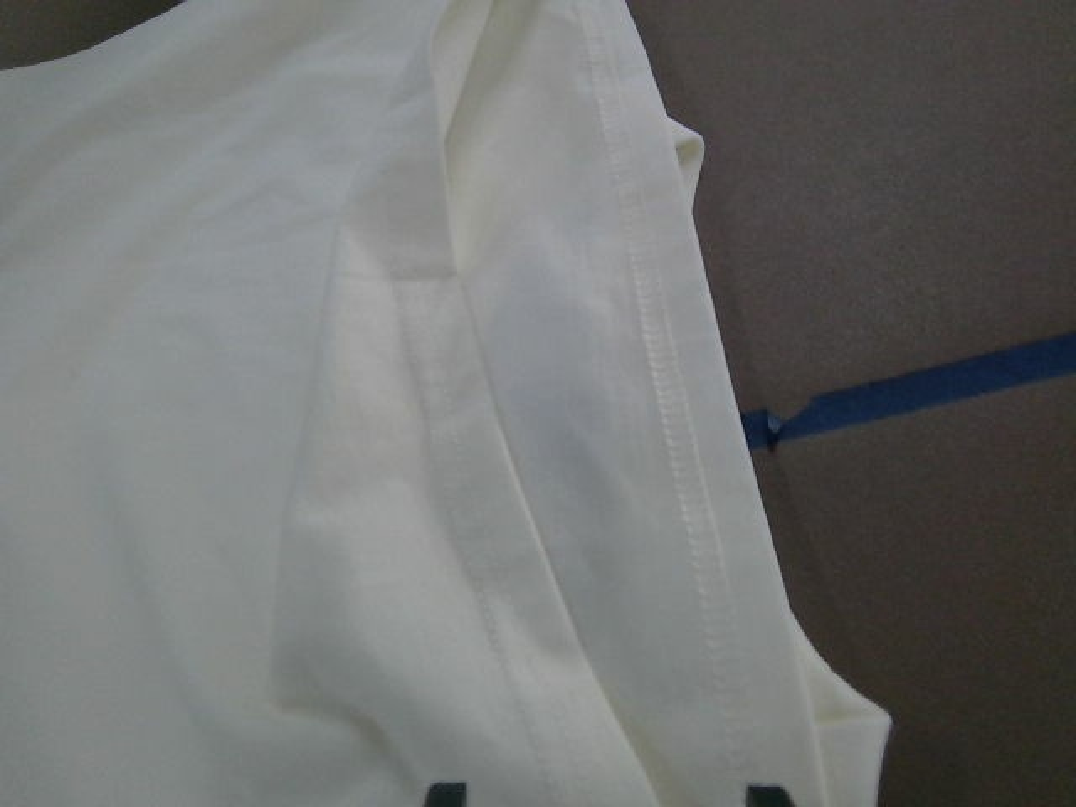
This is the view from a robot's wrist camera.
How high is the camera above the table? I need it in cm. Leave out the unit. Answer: 19.0
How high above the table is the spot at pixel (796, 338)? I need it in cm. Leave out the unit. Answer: 0.0
